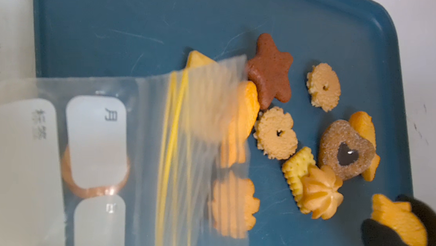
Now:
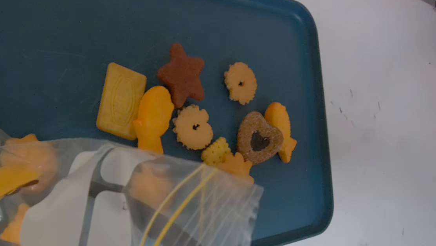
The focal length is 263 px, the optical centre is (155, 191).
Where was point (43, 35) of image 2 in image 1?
[118, 13]
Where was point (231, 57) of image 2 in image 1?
[313, 58]
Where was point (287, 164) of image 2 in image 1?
[368, 183]
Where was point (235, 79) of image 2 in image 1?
[319, 82]
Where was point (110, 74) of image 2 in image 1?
[192, 63]
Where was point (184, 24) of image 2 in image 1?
[266, 17]
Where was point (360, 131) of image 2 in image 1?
[435, 151]
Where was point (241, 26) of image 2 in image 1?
[322, 24]
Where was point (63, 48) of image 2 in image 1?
[139, 30]
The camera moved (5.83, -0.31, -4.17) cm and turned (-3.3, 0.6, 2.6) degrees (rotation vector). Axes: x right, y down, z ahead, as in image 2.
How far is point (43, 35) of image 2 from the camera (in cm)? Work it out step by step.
In image 1: (118, 13)
Lens distortion: small, but non-square pixels can throw off triangulation
Depth by eye ≈ 20.9 cm
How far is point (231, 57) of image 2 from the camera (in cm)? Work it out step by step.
In image 1: (313, 58)
Lens distortion: small, but non-square pixels can throw off triangulation
Depth by eye ≈ 28.3 cm
